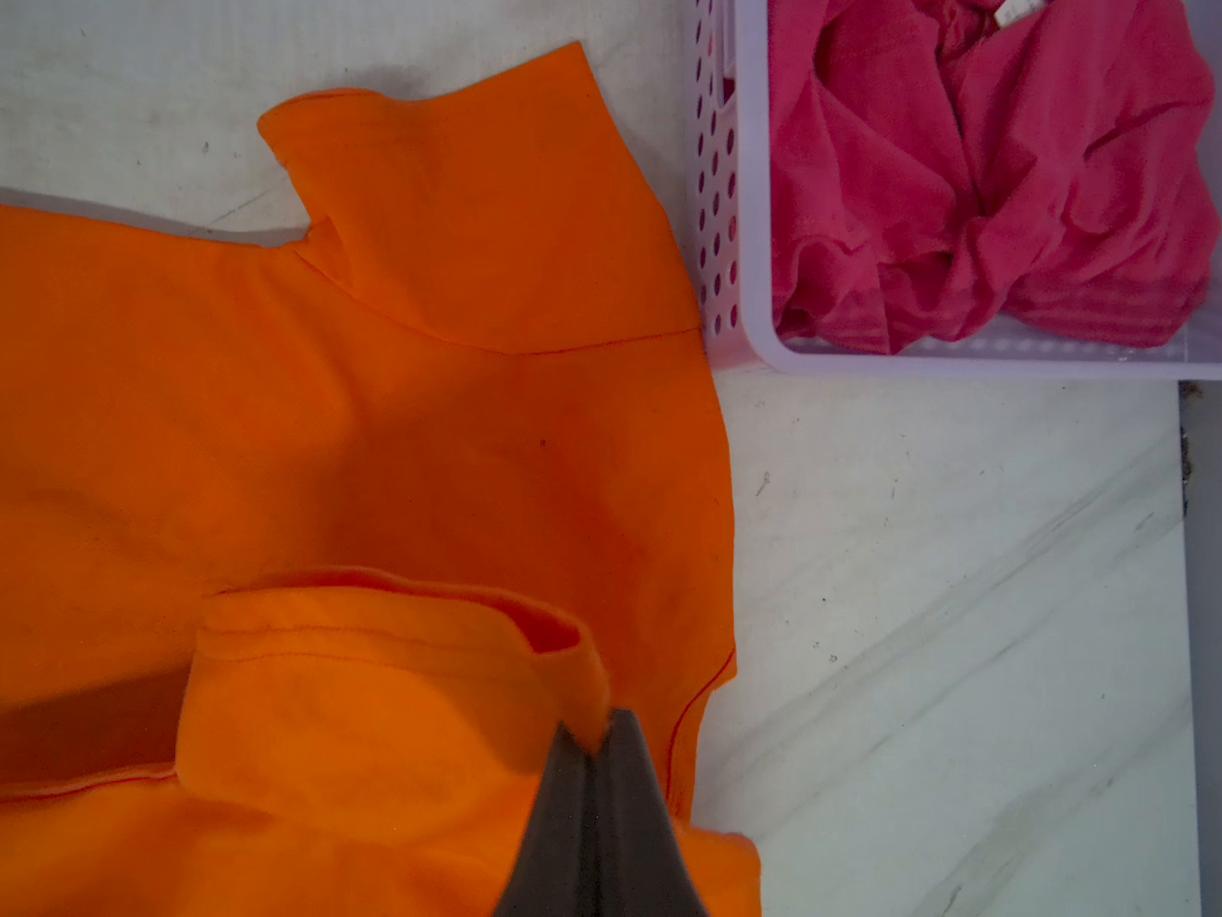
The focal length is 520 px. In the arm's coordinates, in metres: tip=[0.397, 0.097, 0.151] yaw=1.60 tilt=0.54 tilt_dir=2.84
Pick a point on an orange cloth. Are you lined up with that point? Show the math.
Orange cloth: at (308, 510)
Spot straight below the gripper: (539, 588)
Error right in the picture ≈ -0.093 m
Error up in the picture ≈ 0.033 m
Picture right, in the arm's axes = (cos(yaw), sin(yaw)) = (cos(1.60), sin(1.60)) = (-0.029, 1.000)
Picture up, in the arm's axes = (-sin(yaw), cos(yaw)) = (-1.000, -0.029)
Move = error right · picture right + error up · picture up = -0.093 · (-0.029, 1.000) + 0.033 · (-1.000, -0.029) = (-0.030, -0.094) m
Goal = tip + move = (0.397, 0.097) + (-0.030, -0.094) = (0.367, 0.003) m
Length of the move = √((-0.030)² + (-0.094)²) = 0.099 m
Lined up (within 0.02 m)? 0.099 ≥ 0.02, so no
